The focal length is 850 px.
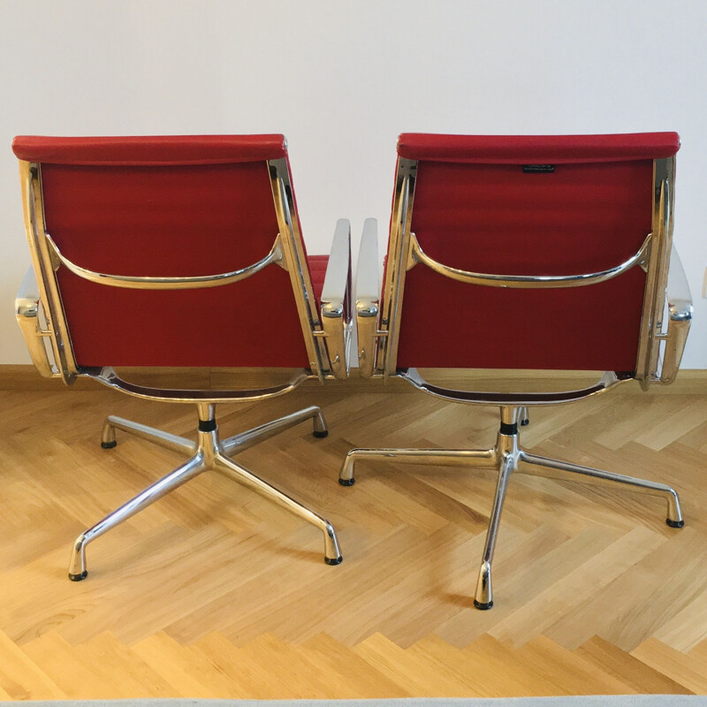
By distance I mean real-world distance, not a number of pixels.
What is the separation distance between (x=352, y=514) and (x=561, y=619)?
0.57 m

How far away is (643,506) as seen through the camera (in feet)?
6.78

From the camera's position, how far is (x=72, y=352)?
1.74 m

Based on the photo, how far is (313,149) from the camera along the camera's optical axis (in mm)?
2445

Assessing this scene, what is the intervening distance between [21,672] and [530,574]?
40.8 inches

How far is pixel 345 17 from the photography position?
230 centimetres

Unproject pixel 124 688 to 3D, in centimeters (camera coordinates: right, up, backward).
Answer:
(-41, -60, -153)

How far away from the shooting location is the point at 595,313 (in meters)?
1.64

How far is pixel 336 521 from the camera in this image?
6.67 feet

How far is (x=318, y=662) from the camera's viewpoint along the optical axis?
5.22ft

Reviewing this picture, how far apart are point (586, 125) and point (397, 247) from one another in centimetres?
110

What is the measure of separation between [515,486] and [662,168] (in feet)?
3.24

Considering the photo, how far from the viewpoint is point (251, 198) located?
1512 millimetres

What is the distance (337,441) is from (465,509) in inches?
19.5

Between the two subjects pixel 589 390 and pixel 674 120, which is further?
pixel 674 120

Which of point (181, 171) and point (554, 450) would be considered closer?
point (181, 171)

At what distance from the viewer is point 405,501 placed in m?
2.11

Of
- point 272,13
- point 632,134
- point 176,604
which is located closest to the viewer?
point 632,134

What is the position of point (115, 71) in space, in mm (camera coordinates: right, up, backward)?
(-663, 786, -2363)

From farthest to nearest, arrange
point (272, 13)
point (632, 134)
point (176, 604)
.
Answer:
point (272, 13) → point (176, 604) → point (632, 134)

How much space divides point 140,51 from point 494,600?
171 cm

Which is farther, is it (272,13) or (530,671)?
(272,13)

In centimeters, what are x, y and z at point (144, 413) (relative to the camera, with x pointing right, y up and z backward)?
(-64, -18, -260)
